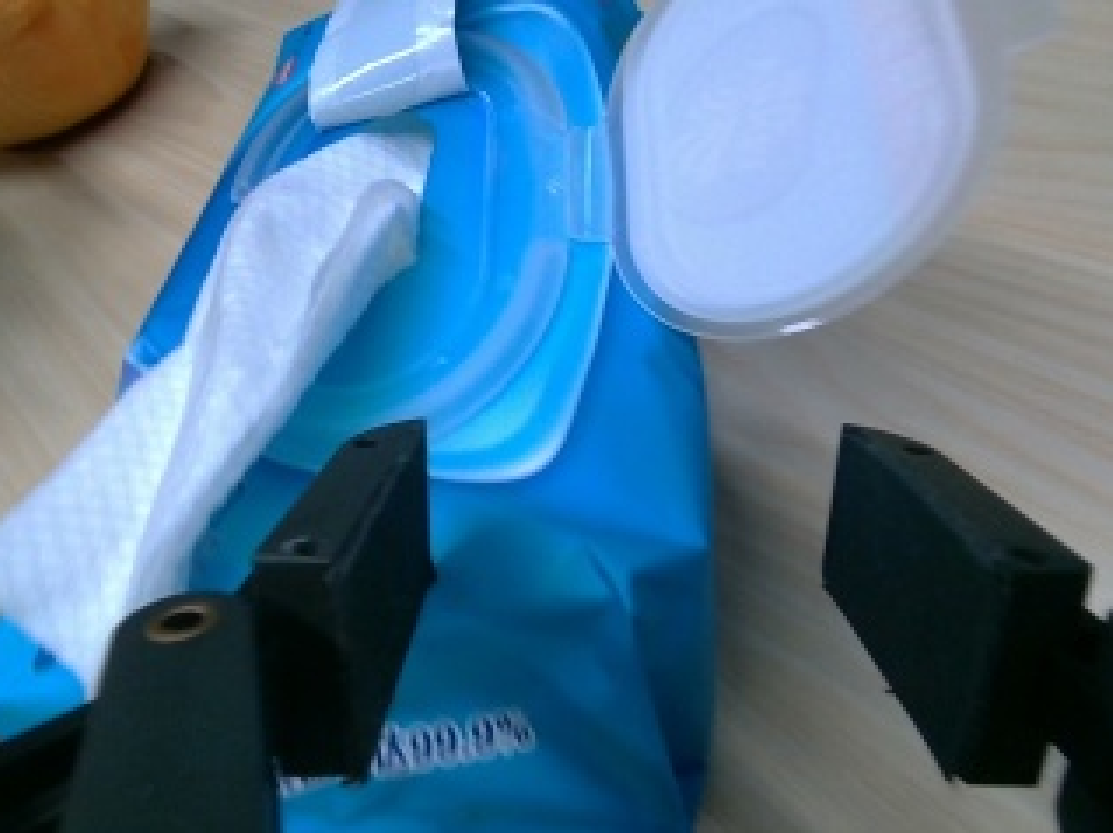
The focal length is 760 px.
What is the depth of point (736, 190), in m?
0.12
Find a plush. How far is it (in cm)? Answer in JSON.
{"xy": [54, 54], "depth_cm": 33.2}
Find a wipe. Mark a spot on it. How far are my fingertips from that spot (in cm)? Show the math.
Where the fingertips would meet: at (616, 464), depth: about 11.2 cm
Wipe: at (78, 558), depth: about 12.1 cm
Ahead = object depth - fingertip depth = 12.1 - 11.2 = 0.9 cm
Right of the fingertips: about -8.5 cm
Down from the fingertips: about 1.6 cm
Distance = sqrt(ahead^2 + right^2 + down^2) = sqrt(0.9^2 + (-8.5)^2 + 1.6^2) = 8.7 cm
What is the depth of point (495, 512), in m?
0.10
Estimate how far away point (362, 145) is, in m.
0.17
